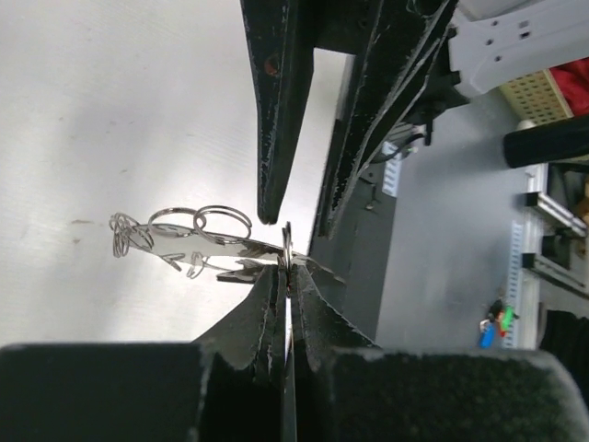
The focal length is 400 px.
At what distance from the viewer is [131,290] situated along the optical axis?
0.347 metres

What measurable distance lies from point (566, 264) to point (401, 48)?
0.932 metres

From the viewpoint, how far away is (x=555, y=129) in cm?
70.0

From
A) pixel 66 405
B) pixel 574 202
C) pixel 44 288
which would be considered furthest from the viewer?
pixel 574 202

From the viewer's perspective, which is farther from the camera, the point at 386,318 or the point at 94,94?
the point at 386,318

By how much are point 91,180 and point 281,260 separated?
0.256 meters

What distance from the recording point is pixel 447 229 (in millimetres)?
633

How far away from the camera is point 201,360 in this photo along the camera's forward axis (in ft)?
0.109

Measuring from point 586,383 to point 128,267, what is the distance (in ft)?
3.201

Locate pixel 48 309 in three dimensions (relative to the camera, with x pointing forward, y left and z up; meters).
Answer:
(0.310, 0.194, -0.070)

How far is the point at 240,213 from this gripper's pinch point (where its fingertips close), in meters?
0.265

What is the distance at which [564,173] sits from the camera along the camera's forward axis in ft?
9.499

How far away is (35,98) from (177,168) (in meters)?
0.125

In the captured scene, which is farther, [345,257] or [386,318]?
[386,318]

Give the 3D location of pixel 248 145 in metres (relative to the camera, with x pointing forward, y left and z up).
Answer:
(0.429, 0.050, 0.080)

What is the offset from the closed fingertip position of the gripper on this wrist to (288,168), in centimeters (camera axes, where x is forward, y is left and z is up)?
(0.1, 0.0, 3.9)

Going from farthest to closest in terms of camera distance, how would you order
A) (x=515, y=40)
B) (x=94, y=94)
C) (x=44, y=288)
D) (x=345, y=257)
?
(x=345, y=257)
(x=515, y=40)
(x=94, y=94)
(x=44, y=288)

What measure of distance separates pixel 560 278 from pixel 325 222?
0.883 meters

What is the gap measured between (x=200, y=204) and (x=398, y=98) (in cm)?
27.5

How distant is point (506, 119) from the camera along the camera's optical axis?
0.778m

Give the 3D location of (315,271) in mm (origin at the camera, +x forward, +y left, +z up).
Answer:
(464, -24, -58)

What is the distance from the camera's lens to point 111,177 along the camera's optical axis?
0.346 m

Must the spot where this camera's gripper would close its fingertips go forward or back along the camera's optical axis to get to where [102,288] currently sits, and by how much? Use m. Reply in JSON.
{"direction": "forward", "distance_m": 0.185}

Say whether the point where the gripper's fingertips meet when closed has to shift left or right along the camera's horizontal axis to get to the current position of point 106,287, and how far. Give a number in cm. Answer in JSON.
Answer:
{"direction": "left", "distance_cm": 15.7}

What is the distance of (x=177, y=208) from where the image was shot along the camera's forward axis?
14.75 inches

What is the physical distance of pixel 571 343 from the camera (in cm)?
90.3

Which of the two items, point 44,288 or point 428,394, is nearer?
point 428,394
